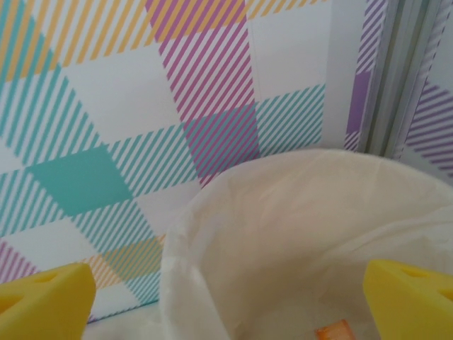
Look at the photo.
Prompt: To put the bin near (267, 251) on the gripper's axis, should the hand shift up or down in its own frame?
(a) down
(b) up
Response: (a)

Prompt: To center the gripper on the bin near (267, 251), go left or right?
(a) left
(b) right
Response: (b)

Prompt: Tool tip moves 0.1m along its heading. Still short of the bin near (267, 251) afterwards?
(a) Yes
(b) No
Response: (a)

